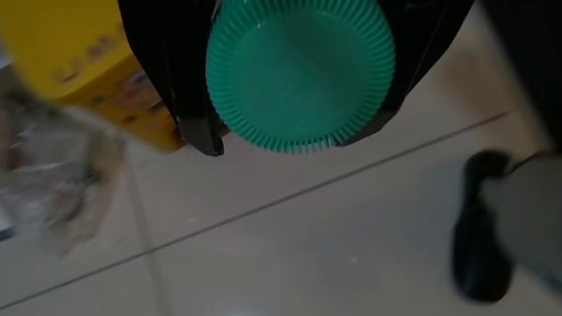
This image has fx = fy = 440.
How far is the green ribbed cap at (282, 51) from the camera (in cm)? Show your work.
Physical span ≈ 2.9 cm
Opposite edges: (207, 51), (395, 51)
Span in the image = 395 - 207 = 188 px
Depth = focal length · physical span / span in the image = 440 · 2.9 / 188 = 6.8 cm
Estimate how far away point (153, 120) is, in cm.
54.3
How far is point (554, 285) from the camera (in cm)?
27.1
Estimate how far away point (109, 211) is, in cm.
65.5
